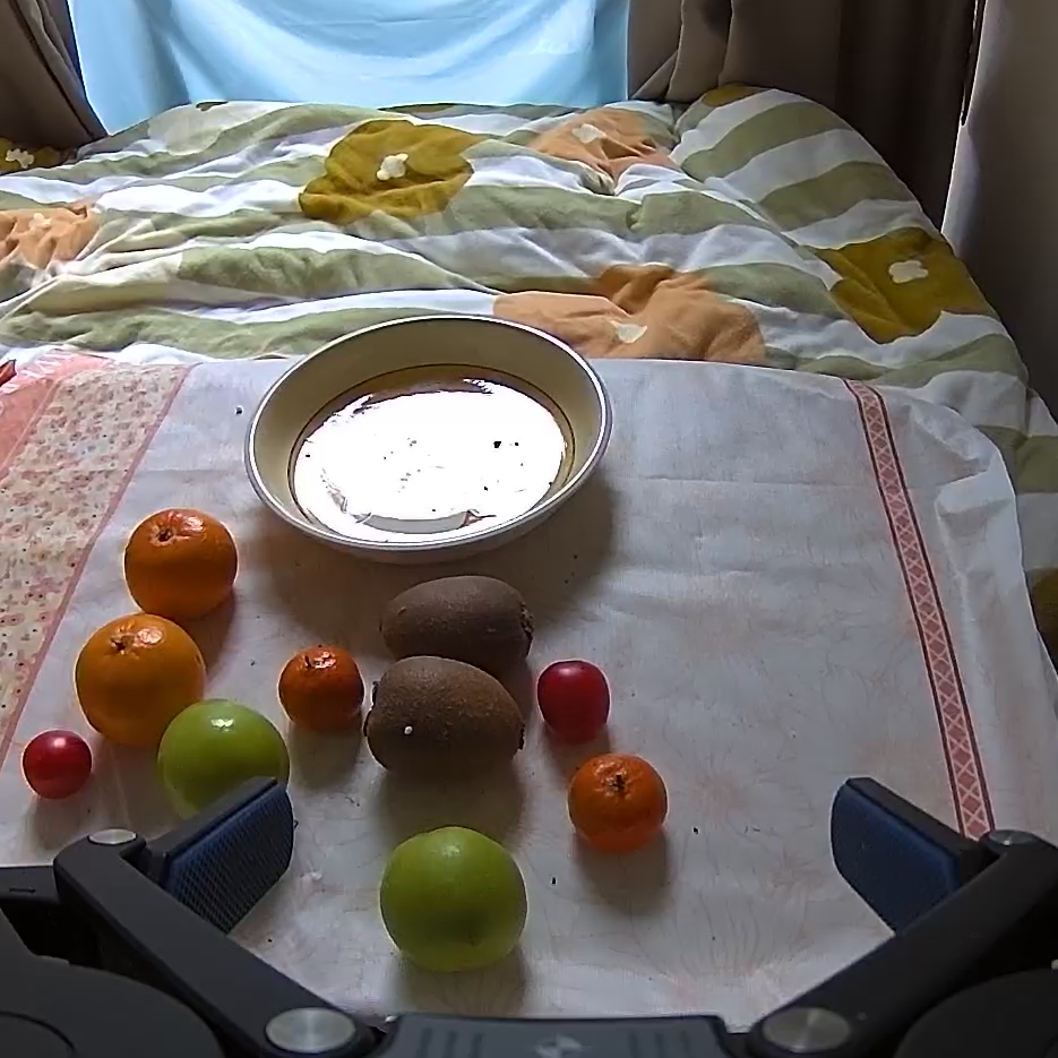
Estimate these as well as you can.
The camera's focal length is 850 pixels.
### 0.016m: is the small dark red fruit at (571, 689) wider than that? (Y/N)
Y.

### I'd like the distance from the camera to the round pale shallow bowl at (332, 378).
The distance between the camera and the round pale shallow bowl at (332, 378) comes out to 0.498m.

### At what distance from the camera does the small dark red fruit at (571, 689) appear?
In camera coordinates, the small dark red fruit at (571, 689) has a depth of 0.352m.

